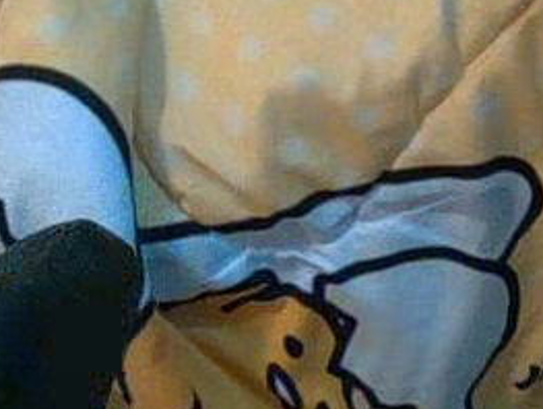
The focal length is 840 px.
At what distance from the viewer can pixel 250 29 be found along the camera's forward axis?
1.068ft

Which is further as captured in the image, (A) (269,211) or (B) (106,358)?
(A) (269,211)

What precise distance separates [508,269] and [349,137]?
9.2 centimetres

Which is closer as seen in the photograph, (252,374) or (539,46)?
(539,46)

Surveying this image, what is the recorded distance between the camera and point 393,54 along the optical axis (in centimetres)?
31.1

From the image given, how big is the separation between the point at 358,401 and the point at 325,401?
0.017 meters

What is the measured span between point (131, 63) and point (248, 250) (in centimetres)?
8.7

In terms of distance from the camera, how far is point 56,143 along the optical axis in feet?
1.028

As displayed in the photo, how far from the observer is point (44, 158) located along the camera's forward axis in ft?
1.035

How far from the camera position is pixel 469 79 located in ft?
1.023

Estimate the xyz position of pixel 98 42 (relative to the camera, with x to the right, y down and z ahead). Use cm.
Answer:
(-6.4, -6.0, 31.8)

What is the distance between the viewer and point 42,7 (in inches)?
12.52

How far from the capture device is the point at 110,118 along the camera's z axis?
31.3 cm

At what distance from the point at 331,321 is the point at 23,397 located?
11.58 inches

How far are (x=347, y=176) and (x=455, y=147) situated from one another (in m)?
0.043

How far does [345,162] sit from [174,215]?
7.0 cm

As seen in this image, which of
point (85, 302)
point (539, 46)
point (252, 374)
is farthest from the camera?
point (252, 374)

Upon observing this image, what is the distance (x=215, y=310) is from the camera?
14.14 inches

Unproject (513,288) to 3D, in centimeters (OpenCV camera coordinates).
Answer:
(10.3, 3.6, 35.5)

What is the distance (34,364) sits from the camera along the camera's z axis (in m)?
0.076

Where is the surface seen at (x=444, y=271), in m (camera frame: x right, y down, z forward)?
(0.072, 0.028, 0.346)

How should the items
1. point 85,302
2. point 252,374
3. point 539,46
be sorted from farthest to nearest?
point 252,374, point 539,46, point 85,302

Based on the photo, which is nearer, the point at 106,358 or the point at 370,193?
the point at 106,358
